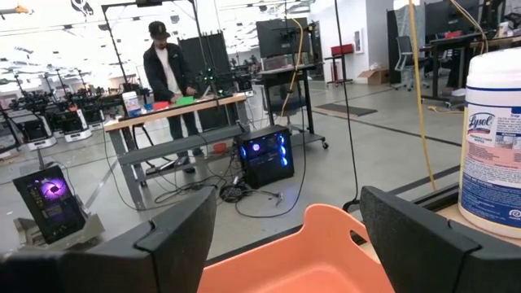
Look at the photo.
| the orange bin at x=326, y=260 left or right of hand | right |
| depth reading for the orange bin at x=326, y=260 (centimeters) | 31 |
| wrist cam up-down from the gripper axis to the orange bin at x=326, y=260 (centimeters; positive means up) | -17 |
